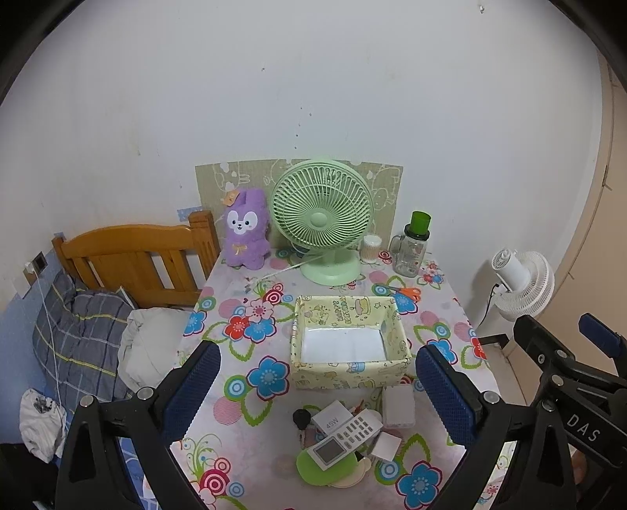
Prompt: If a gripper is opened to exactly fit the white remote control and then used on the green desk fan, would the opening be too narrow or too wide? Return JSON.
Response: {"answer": "too narrow"}

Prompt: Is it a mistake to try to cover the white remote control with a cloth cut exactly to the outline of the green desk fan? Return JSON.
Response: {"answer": "no"}

